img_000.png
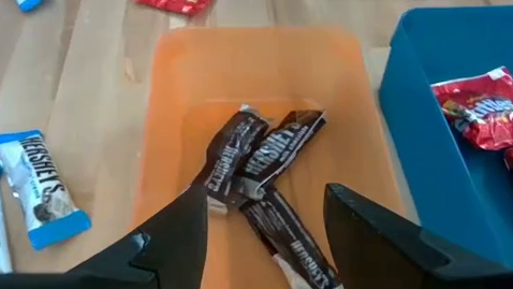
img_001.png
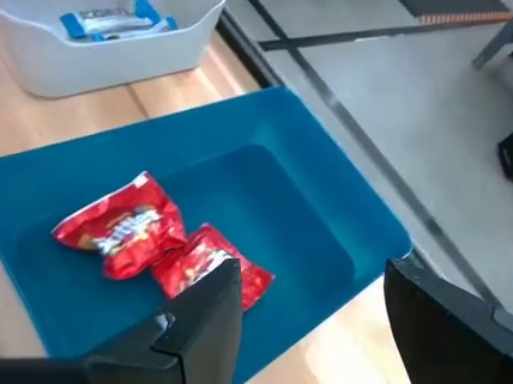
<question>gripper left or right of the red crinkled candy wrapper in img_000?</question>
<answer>left</answer>
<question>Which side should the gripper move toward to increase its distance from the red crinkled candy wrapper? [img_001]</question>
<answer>right</answer>
